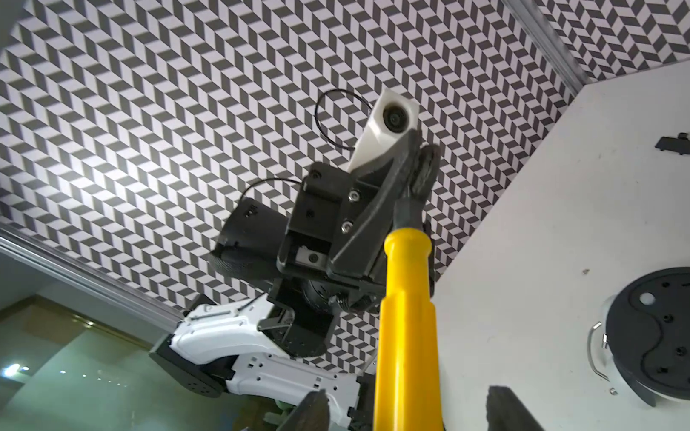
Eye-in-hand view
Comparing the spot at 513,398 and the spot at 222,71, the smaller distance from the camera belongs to the spot at 513,398.
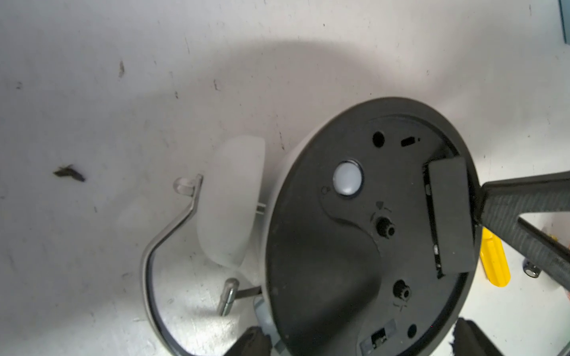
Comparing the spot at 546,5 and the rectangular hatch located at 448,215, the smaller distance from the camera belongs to the rectangular hatch located at 448,215.
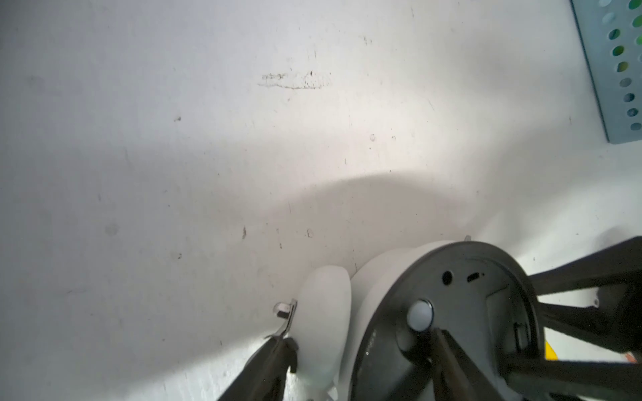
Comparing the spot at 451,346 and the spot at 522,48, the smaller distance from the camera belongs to the spot at 451,346.
